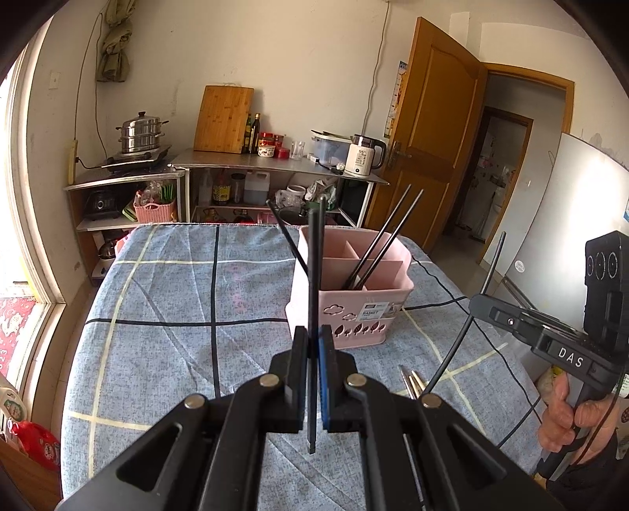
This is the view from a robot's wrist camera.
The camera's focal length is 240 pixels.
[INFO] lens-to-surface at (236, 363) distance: 27.8 cm.
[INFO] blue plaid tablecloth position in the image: (177, 295)
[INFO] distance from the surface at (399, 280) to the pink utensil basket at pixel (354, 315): 9.1 cm.
